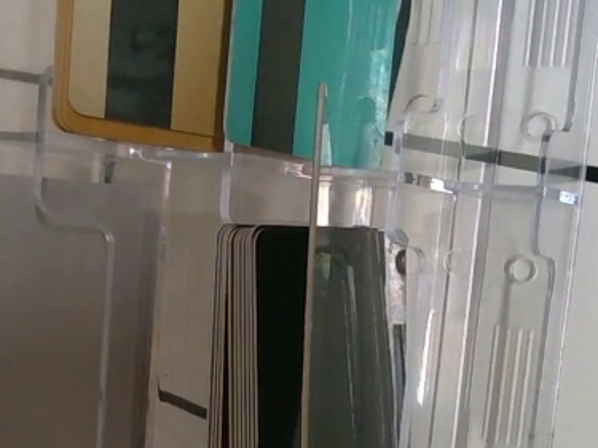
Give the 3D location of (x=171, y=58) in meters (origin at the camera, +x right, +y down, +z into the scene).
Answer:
(-0.025, -0.032, 0.124)

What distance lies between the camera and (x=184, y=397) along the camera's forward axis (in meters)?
0.214

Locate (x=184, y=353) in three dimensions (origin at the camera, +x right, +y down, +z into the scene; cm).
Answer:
(-4.0, 4.5, 21.5)

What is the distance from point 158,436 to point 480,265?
0.420ft

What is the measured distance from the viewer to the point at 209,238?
8.26 inches

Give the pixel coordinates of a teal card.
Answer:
[332, 15]

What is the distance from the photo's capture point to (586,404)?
6.12 inches

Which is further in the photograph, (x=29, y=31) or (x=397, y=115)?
(x=29, y=31)

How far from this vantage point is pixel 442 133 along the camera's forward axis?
17.5 cm

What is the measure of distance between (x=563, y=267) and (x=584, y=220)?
13mm

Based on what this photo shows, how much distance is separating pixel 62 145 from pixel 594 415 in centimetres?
20.3

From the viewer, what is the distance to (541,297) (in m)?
0.162

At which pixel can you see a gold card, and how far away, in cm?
(142, 5), 12.1 cm

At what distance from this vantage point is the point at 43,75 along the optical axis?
24.8 centimetres

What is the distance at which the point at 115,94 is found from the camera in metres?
0.122

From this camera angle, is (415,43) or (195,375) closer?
(415,43)

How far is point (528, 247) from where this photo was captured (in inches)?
6.43

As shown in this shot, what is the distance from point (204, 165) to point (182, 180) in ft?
0.035
